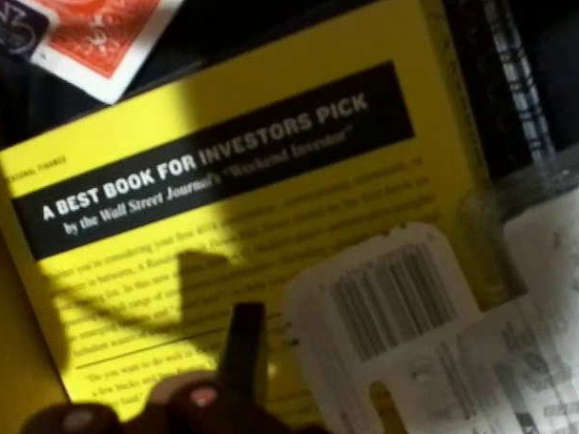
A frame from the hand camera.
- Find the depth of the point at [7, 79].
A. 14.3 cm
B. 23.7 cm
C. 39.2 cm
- B
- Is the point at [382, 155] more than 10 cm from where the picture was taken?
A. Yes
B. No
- A
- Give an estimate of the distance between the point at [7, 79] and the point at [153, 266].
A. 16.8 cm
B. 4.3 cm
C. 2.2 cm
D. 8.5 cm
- D
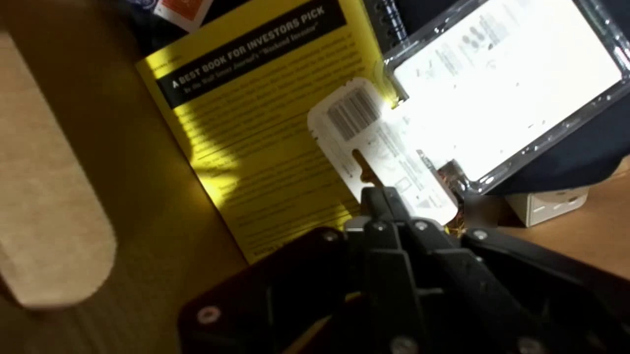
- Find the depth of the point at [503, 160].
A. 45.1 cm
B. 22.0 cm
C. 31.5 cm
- B
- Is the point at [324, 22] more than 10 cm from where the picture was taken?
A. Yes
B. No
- A
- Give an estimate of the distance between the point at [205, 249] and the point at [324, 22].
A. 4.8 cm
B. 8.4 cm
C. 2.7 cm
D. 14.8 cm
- D
